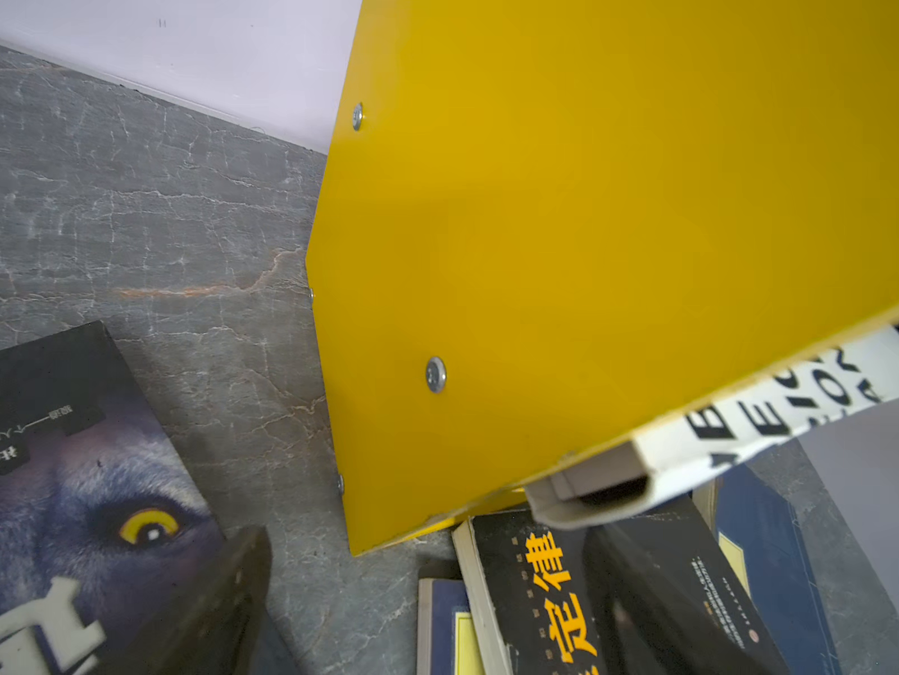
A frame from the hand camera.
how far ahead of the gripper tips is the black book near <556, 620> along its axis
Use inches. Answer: About 2 in along the axis.
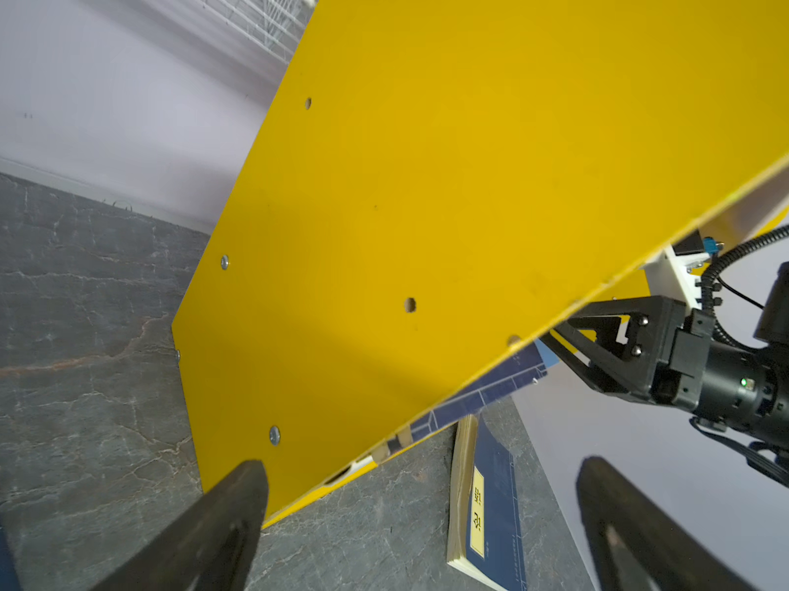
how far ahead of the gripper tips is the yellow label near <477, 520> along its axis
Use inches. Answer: About 8 in along the axis.
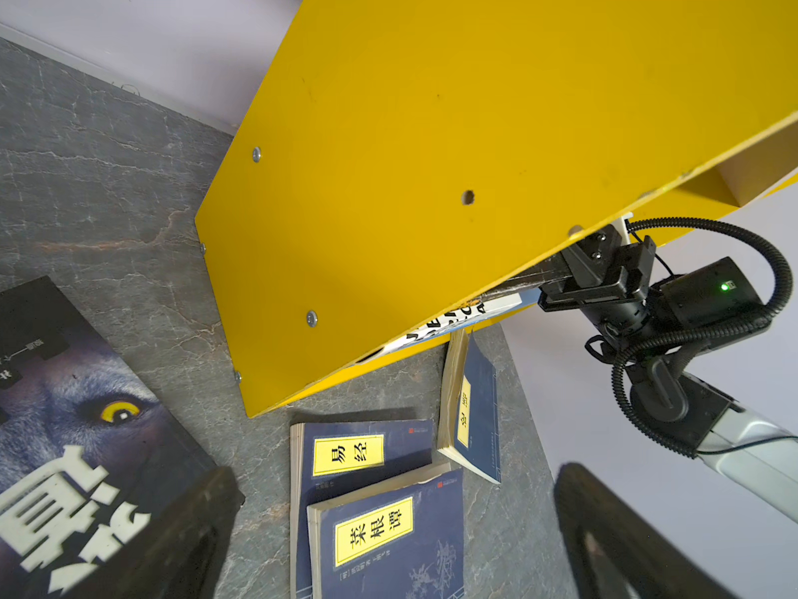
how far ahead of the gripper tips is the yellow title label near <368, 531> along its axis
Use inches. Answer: About 5 in along the axis.
